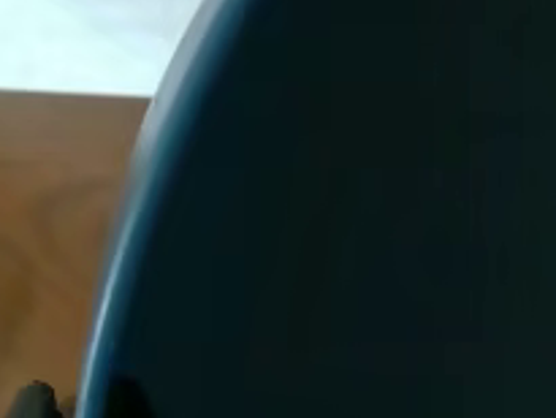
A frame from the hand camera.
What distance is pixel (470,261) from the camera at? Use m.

0.117m

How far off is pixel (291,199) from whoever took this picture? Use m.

0.102m

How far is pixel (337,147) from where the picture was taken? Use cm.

10.4cm

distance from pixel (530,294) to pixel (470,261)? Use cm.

1.0cm

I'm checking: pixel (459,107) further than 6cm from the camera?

yes

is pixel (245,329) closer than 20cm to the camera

yes

